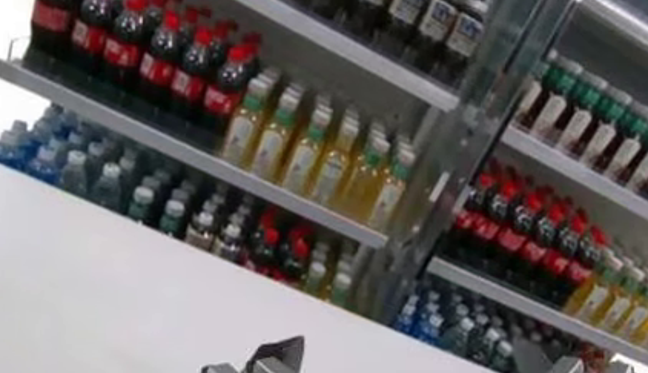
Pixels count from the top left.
Camera distance of point (83,172)?
Answer: In camera coordinates, point (83,172) has a depth of 1.192 meters.
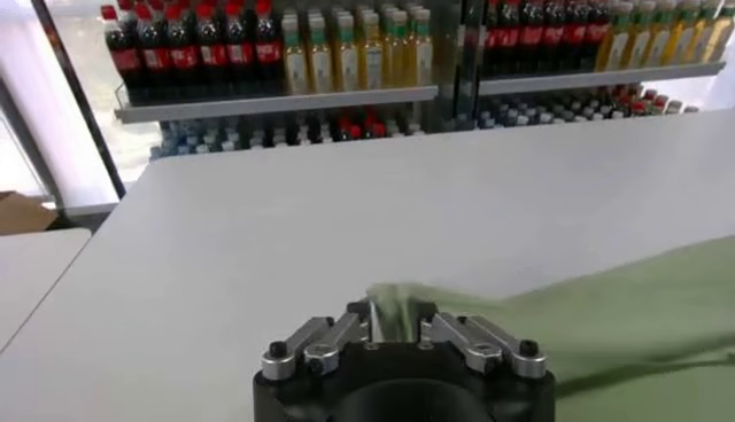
Camera distance of point (37,275)?
Answer: In camera coordinates, point (37,275) has a depth of 0.366 meters.
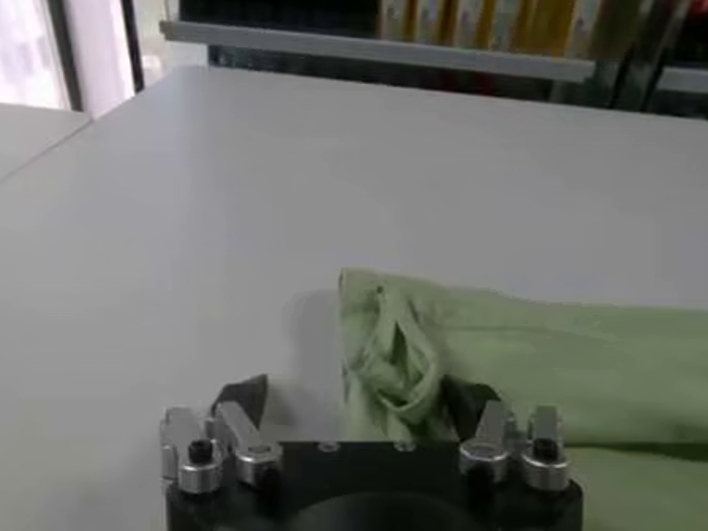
Camera distance of point (331,338)?
Answer: In camera coordinates, point (331,338) has a depth of 0.273 meters.
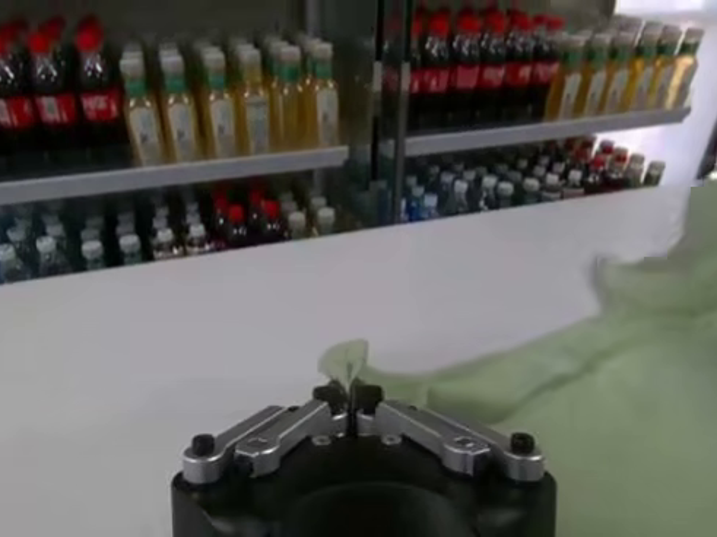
Camera distance of point (484,167)?
Answer: In camera coordinates, point (484,167) has a depth of 1.399 meters.
